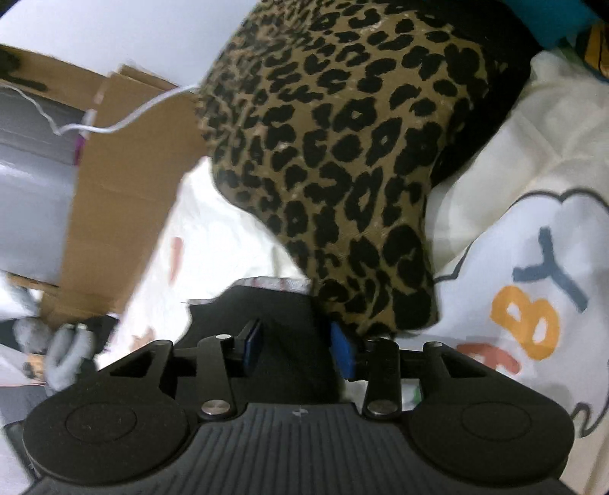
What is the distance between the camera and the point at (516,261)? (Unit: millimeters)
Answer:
112
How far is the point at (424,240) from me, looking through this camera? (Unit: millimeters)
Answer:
138
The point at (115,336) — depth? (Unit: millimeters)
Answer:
661
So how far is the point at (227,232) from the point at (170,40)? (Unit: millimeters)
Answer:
280
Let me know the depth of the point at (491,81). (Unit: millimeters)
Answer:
102
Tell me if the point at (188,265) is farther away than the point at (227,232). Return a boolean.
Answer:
true
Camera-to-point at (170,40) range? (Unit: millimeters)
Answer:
266
